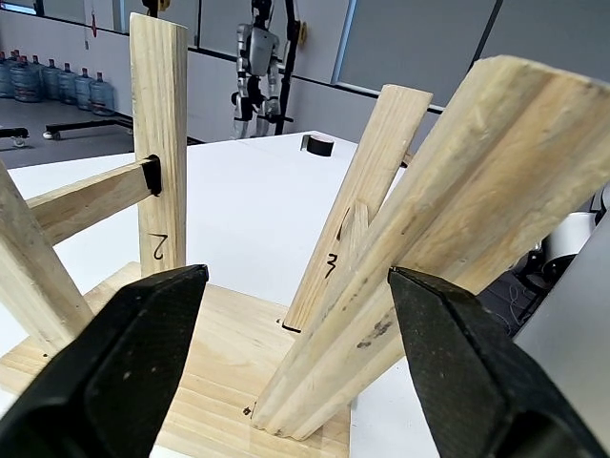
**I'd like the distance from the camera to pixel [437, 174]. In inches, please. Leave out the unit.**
3.4

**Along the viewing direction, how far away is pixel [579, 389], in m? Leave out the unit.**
0.121

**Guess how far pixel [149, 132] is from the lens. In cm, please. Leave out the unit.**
17.7

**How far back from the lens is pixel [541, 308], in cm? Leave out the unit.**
17.8

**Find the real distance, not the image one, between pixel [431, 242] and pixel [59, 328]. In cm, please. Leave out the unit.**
18.7

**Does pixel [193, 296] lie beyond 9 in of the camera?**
no

